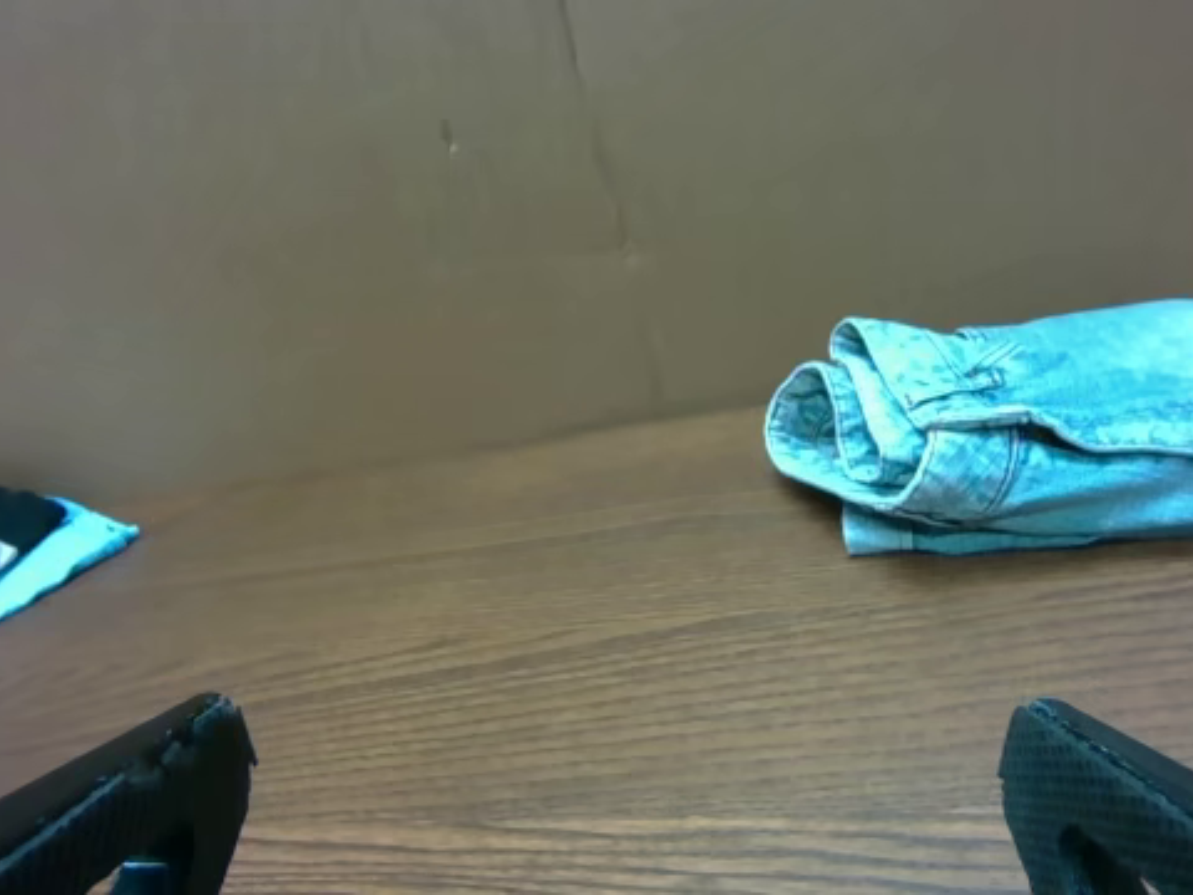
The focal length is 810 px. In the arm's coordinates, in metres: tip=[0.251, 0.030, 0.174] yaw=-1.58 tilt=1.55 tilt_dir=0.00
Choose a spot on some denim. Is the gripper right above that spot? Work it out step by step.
Denim: at (1137, 421)
Going straight down, the gripper lands: below the image
Gap right in the image ~ 0.213 m
Gap up in the image ~ 0.271 m
Image right, in the arm's axes = (cos(yaw), sin(yaw)) = (cos(-1.58), sin(-1.58)) = (-0.009, -1.000)
Image up, in the arm's axes = (-sin(yaw), cos(yaw)) = (1.000, -0.009)
Move = gap right * image right + gap up * image up = 0.213 * (-0.009, -1.000) + 0.271 * (1.000, -0.009) = (0.269, -0.215) m
New position = tip + move = (0.251, 0.030) + (0.269, -0.215) = (0.520, -0.185) m
Distance to move = sqrt(0.269**2 + (-0.215)**2) = 0.344 m
Lined up (within 0.02 m)? 0.344 >= 0.02, so no
